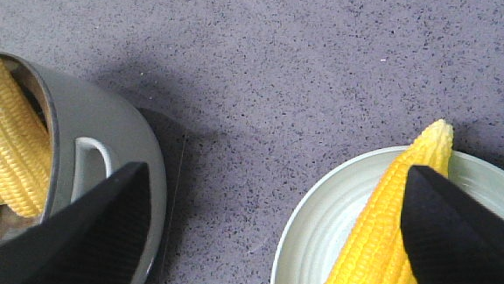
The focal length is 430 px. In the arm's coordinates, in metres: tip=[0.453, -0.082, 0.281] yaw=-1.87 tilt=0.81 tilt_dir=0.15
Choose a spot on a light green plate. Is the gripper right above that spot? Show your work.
Light green plate: at (319, 225)
Spot straight below the gripper: (389, 224)
Error right in the picture ~ -0.057 m
Error up in the picture ~ 0.000 m
Picture right, in the arm's axes = (cos(yaw), sin(yaw)) = (cos(-1.87), sin(-1.87)) = (-0.295, -0.956)
Picture up, in the arm's axes = (-sin(yaw), cos(yaw)) = (0.956, -0.295)
Move = error right * picture right + error up * picture up = -0.057 * (-0.295, -0.956) + 0.000 * (0.956, -0.295) = (0.017, 0.054) m
New position = tip + move = (0.453, -0.082) + (0.017, 0.054) = (0.470, -0.028) m
Distance to move = sqrt(0.017**2 + 0.054**2) = 0.057 m
Lined up (within 0.02 m)? 0.057 >= 0.02, so no
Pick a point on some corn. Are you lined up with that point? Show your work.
Corn: at (370, 278)
Spot straight below the gripper: (389, 224)
Error right in the picture ~ -0.013 m
Error up in the picture ~ -0.030 m
Picture right, in the arm's axes = (cos(yaw), sin(yaw)) = (cos(-1.87), sin(-1.87)) = (-0.295, -0.956)
Picture up, in the arm's axes = (-sin(yaw), cos(yaw)) = (0.956, -0.295)
Move = error right * picture right + error up * picture up = -0.013 * (-0.295, -0.956) + (-0.030) * (0.956, -0.295) = (-0.025, 0.021) m
New position = tip + move = (0.453, -0.082) + (-0.025, 0.021) = (0.428, -0.061) m
Distance to move = sqrt((-0.025)**2 + 0.021**2) = 0.033 m
Lined up (within 0.02 m)? 0.033 >= 0.02, so no
